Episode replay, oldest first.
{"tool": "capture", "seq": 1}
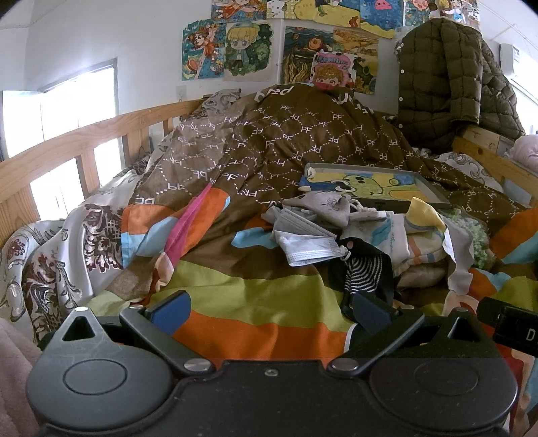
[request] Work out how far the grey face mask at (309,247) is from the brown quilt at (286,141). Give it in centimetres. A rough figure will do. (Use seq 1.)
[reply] ~53 cm
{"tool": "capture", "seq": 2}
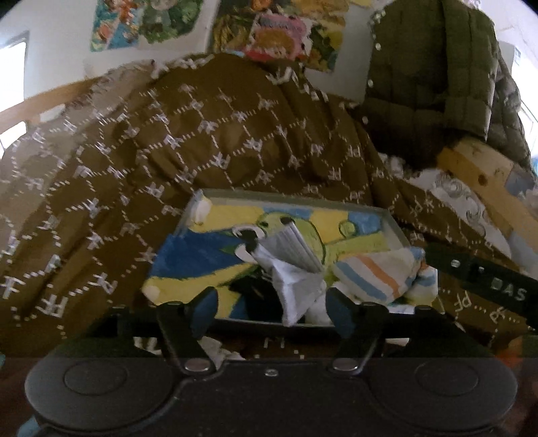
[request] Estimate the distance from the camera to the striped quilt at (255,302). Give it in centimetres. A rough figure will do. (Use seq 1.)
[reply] I'd say 28 cm.
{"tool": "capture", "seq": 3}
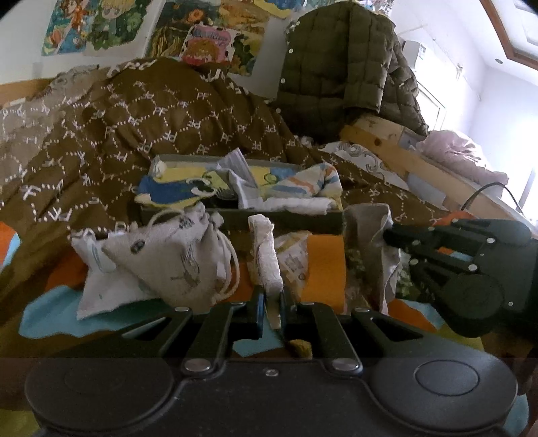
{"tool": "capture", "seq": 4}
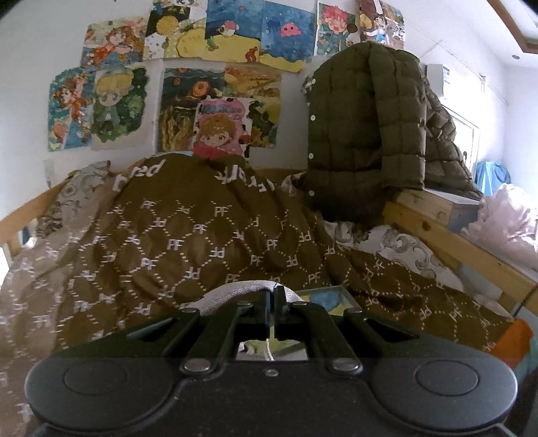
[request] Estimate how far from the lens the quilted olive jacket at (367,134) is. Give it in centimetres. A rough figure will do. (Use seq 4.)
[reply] Looks like 73 cm.
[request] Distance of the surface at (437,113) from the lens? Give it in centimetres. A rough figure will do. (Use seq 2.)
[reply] Close to 56 cm.
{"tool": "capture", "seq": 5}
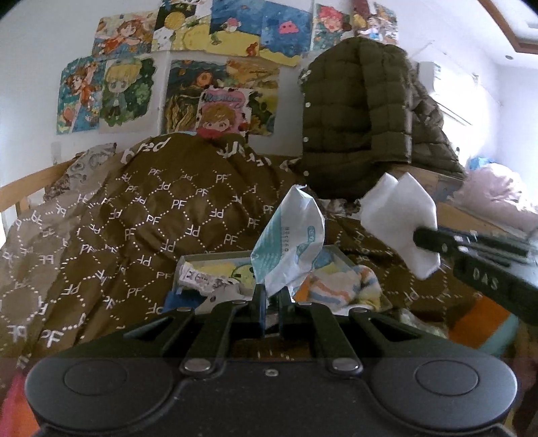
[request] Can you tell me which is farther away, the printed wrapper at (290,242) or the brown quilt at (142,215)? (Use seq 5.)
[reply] The more distant is the brown quilt.
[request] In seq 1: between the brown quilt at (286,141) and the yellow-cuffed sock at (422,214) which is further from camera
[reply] It's the brown quilt.
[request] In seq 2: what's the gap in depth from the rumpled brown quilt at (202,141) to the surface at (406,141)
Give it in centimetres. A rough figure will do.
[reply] Estimated 19 cm.
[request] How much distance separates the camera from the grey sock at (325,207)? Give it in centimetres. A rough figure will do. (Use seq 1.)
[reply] That's 40 cm.
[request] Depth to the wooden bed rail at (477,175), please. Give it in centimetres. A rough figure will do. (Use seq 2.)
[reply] I'd say 47 cm.
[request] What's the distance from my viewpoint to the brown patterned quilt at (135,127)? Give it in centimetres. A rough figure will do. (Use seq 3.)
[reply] Estimated at 48 cm.
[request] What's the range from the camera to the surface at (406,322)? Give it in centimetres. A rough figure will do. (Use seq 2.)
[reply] I'd estimate 8 cm.
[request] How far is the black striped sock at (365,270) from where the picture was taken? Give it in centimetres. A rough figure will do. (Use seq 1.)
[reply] Approximately 32 cm.
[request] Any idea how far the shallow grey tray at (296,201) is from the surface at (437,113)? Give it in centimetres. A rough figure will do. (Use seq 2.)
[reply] Close to 53 cm.
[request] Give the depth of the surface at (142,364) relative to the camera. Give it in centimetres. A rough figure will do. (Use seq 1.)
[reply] About 5 cm from the camera.
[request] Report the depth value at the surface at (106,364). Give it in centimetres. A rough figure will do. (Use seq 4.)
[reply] Maybe 5 cm.
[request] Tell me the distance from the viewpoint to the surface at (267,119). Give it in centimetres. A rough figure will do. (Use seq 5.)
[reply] Estimated at 113 cm.
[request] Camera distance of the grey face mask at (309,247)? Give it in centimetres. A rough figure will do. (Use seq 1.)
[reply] It's 32 cm away.
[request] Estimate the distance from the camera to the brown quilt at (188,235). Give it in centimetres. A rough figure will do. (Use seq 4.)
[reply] Estimated at 56 cm.
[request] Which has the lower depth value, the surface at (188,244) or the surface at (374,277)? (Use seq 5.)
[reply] The surface at (374,277) sits closer.
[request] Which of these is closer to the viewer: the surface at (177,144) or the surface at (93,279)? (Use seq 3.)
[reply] The surface at (93,279) sits closer.
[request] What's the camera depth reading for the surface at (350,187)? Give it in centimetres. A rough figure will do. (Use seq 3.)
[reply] 60 cm.
